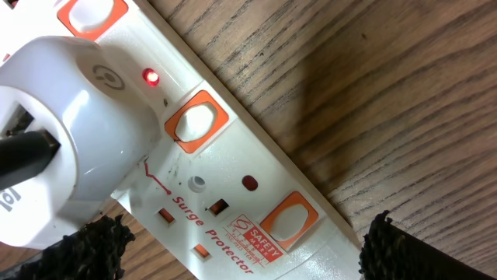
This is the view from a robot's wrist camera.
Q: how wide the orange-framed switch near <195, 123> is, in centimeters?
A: 1.6 centimeters
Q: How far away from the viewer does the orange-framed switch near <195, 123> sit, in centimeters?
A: 9.7 centimeters
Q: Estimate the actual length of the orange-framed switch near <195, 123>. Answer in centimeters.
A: 2.2 centimeters
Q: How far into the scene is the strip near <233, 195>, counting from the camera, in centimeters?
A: 10.2 centimeters
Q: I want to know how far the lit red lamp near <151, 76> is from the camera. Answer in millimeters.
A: 95 millimeters
